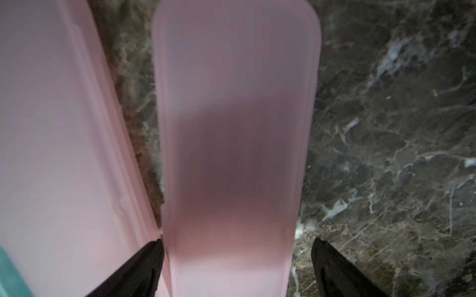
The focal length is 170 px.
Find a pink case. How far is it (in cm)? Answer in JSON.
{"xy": [237, 53], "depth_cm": 8.9}
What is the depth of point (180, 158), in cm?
10.1
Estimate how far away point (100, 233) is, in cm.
11.3
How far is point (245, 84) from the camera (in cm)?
9.3
